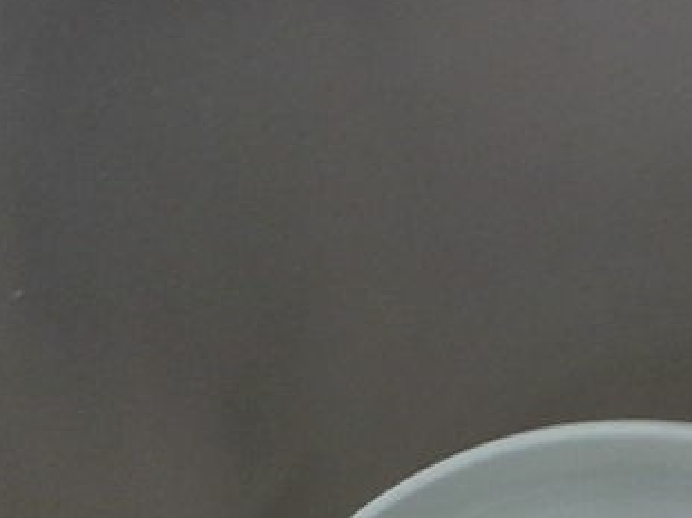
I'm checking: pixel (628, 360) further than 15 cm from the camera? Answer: Yep
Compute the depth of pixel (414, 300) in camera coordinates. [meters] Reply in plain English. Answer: Along the camera's viewing axis, pixel (414, 300) is 0.253 m out.
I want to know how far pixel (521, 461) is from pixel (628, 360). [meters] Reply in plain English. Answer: Pixel (628, 360) lies at a distance from pixel (521, 461) of about 0.036 m.
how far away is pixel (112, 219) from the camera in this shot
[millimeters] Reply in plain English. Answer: Pixel (112, 219) appears at a camera distance of 281 mm.
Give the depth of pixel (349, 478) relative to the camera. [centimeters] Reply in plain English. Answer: Pixel (349, 478) lies at roughly 25.3 cm from the camera.
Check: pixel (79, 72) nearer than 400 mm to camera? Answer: Yep
